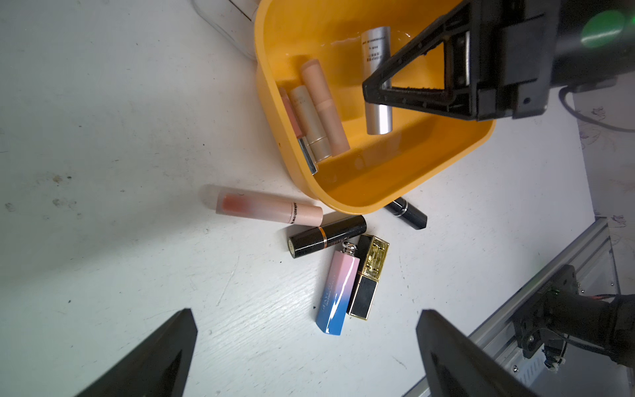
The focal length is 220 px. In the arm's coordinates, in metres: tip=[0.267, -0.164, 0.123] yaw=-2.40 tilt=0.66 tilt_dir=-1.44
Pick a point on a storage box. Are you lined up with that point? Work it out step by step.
Storage box: pixel (446, 161)
Spot straight below the gripper: (262, 264)
Gap right in the picture ≈ 0.151 m
Gap up in the picture ≈ 0.084 m
Picture right, in the arm's axes = (cos(yaw), sin(yaw)) = (cos(-2.40), sin(-2.40)) = (-0.737, -0.675)
Picture up, in the arm's axes = (-sin(yaw), cos(yaw)) = (0.675, -0.737)
Move = gap right × picture right + gap up × picture up = 0.151 × (-0.737, -0.675) + 0.084 × (0.675, -0.737) = (-0.055, -0.164) m
Target = tip + move = (0.267, -0.164) + (-0.055, -0.164) = (0.212, -0.328) m
Distance to move = √((-0.055)² + (-0.164)²) = 0.173 m
Lined up (within 0.02 m)? 0.173 ≥ 0.02, so no
